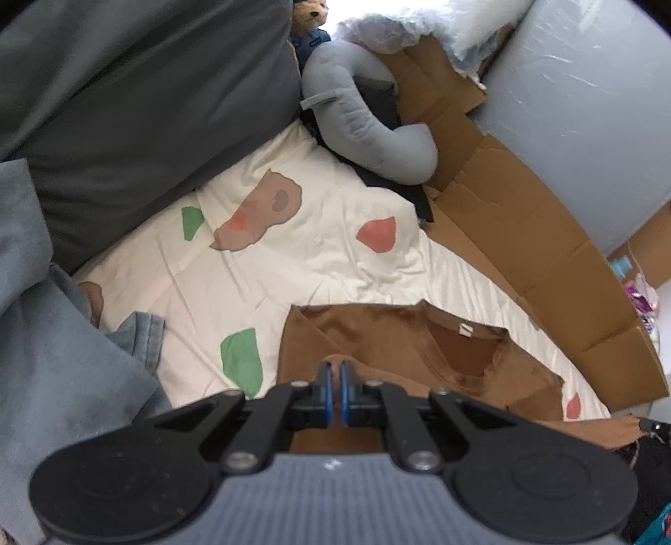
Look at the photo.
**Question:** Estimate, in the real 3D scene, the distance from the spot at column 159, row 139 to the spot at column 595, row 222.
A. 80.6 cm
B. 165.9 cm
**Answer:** A

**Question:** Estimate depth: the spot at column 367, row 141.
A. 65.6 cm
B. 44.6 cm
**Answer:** B

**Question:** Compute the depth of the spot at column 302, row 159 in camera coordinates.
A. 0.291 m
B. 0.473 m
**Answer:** B

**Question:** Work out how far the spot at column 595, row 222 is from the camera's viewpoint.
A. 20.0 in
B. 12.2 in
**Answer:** A

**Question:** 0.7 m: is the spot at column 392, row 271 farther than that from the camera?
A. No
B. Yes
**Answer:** A

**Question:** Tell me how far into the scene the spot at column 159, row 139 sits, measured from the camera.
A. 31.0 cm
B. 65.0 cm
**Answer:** A

